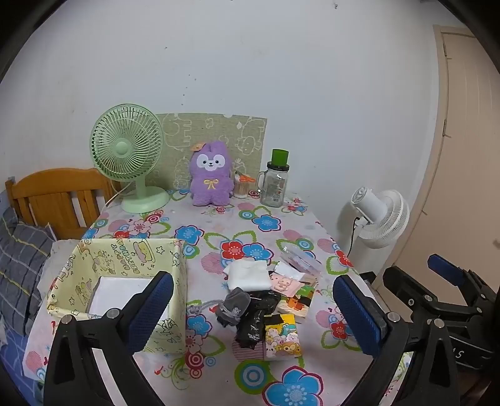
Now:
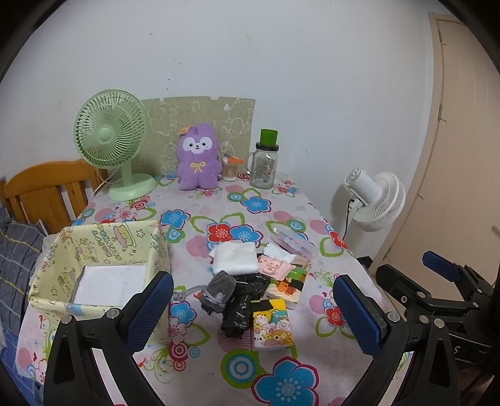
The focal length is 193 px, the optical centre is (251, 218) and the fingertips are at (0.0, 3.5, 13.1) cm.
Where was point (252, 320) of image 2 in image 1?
[264, 333]
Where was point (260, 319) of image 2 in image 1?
[271, 332]
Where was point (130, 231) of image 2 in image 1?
[150, 248]
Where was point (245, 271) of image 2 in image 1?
[258, 288]
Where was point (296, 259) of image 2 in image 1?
[305, 277]
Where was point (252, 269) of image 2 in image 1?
[265, 287]
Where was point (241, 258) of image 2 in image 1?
[254, 275]
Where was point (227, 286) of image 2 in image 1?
[243, 302]
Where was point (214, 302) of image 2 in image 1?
[230, 316]
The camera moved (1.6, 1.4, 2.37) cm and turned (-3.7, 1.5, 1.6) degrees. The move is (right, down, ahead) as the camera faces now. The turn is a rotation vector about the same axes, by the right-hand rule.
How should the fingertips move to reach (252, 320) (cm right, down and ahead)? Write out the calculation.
Same point in image 1: (264, 333)
Lens distortion: too large to triangulate
Depth ~ 23.0 cm
Right of the camera ~ 0.0 cm
Down from the camera ~ 13.7 cm
From the fingertips = (right, down, depth) - fingertips = (0.0, 13.7, 23.0) - (0.0, 3.5, 13.1) = (0.0, 10.2, 9.9) cm
Would closing now pinch that exact spot? no
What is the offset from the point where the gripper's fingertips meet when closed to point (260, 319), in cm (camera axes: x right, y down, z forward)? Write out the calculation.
Same point in image 1: (271, 332)
Lens distortion: too large to triangulate
Depth ~ 23.1 cm
Right of the camera ~ 1.1 cm
Down from the camera ~ 13.5 cm
From the fingertips = (right, down, depth) - fingertips = (1.1, 13.5, 23.1) - (0.0, 3.5, 13.1) = (1.1, 10.0, 10.0) cm
Would closing now pinch that exact spot? no
